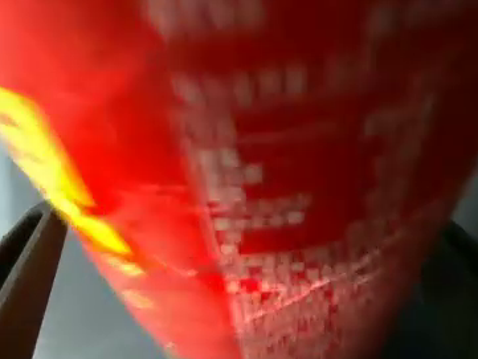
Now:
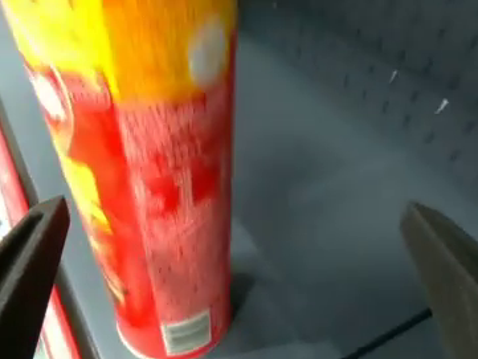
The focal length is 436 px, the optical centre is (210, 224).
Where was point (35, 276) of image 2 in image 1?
on the gripper
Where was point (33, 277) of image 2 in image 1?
on the gripper
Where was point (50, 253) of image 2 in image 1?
on the gripper
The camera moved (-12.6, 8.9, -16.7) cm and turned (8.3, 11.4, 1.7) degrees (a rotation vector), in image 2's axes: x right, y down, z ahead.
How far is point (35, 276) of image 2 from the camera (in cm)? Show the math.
Match in image 1: it moves with the camera, so can't triangulate
Estimated depth ≈ 9.6 cm
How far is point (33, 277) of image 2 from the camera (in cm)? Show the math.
Match in image 1: it moves with the camera, so can't triangulate
Estimated depth ≈ 9.6 cm
